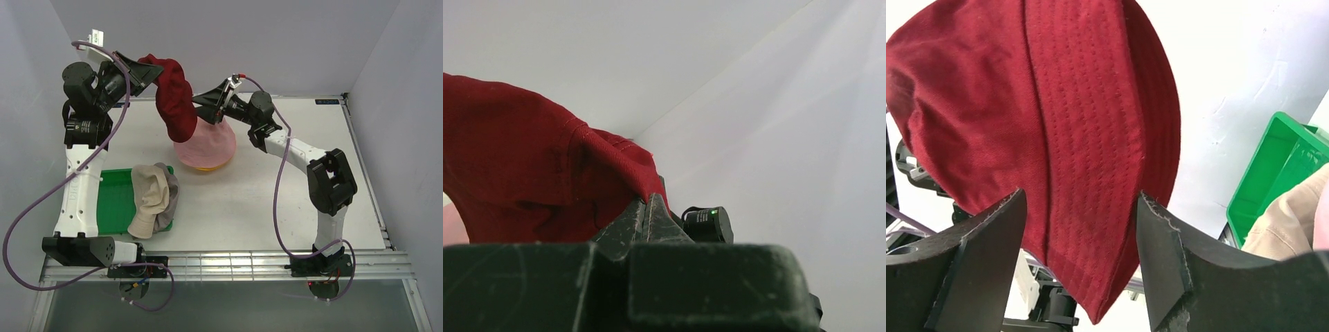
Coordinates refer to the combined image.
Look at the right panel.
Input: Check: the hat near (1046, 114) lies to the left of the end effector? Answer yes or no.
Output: yes
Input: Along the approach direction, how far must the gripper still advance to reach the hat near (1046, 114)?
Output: 3.1 cm
